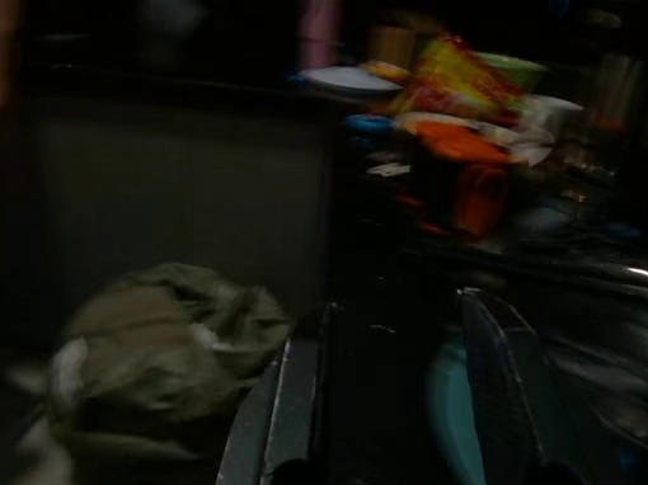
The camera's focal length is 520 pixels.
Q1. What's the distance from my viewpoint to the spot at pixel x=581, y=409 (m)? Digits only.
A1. 0.074

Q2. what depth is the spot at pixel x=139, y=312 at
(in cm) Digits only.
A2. 87.1

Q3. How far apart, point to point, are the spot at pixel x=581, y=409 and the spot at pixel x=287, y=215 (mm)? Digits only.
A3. 924

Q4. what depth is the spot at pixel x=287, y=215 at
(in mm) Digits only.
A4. 988

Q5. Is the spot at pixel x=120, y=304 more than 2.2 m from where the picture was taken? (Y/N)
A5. N

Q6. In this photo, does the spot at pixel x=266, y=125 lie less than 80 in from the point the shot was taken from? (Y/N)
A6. Y

